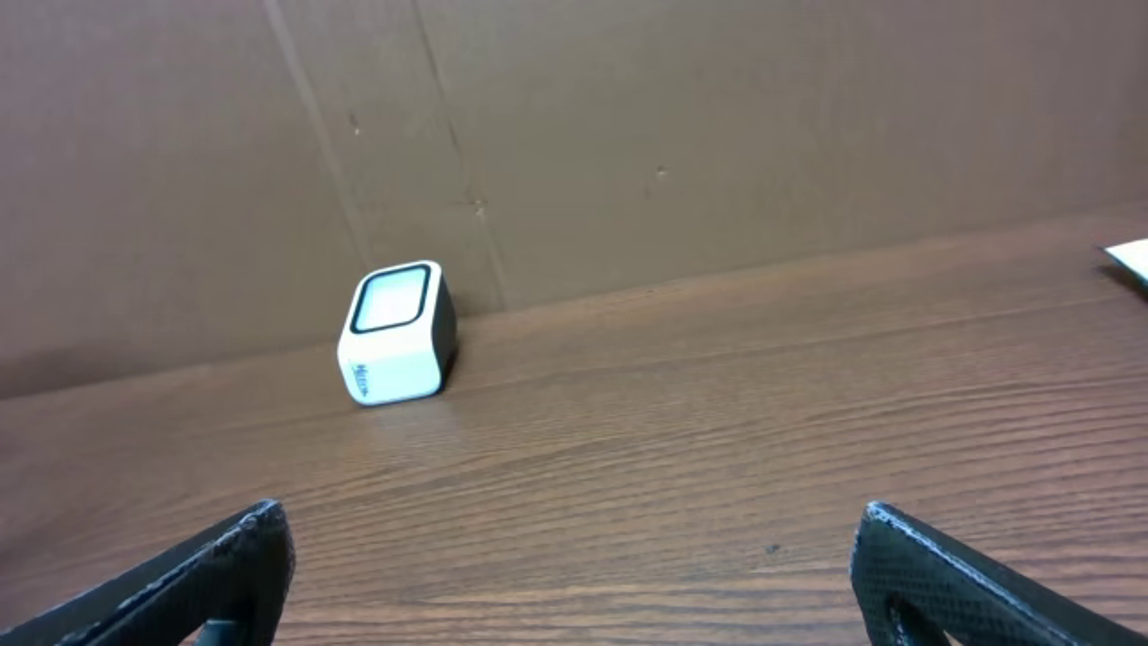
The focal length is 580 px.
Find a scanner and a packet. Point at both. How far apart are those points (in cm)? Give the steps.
Scanner: at (397, 336), depth ≈ 51.4 cm
Packet: at (1132, 261), depth ≈ 42.7 cm
Offset across the image ≈ 57.2 cm
Depth offset = 51.4 - 42.7 = 8.7 cm
Total distance = √(offset across the image² + depth offset²) = √(57.2² + 8.7²) = 57.9 cm
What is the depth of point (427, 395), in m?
0.529
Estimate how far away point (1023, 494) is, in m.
0.296
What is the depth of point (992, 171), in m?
0.555
